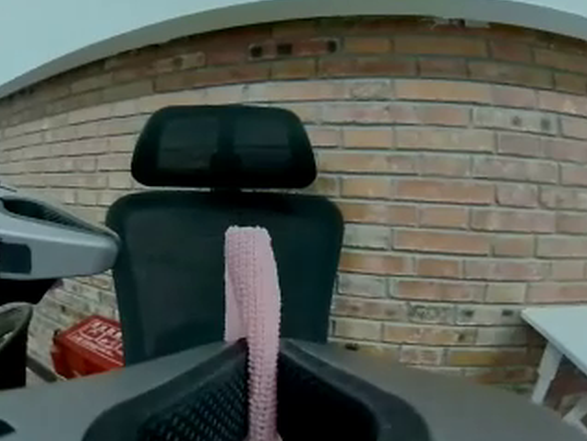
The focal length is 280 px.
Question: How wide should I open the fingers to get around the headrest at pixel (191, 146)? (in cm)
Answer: 17.4cm

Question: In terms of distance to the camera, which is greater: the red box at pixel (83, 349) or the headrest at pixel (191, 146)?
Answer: the red box

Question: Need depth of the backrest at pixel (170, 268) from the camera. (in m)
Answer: 0.596m

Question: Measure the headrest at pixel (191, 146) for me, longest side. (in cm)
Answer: 34.9cm

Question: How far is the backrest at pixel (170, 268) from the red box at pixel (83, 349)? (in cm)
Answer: 48.7cm

